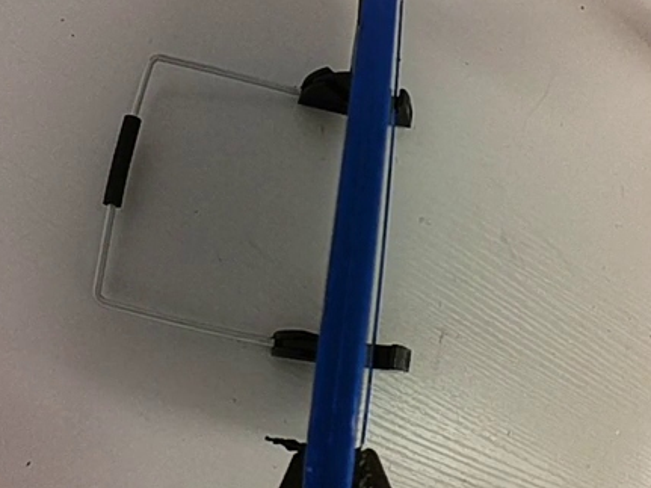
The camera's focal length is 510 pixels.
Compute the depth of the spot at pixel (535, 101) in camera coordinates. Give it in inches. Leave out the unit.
14.7
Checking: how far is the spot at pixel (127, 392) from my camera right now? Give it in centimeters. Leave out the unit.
24.9
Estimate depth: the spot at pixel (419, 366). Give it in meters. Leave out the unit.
0.288
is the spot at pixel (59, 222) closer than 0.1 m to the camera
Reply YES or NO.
NO
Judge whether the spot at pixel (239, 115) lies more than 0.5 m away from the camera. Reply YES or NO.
NO
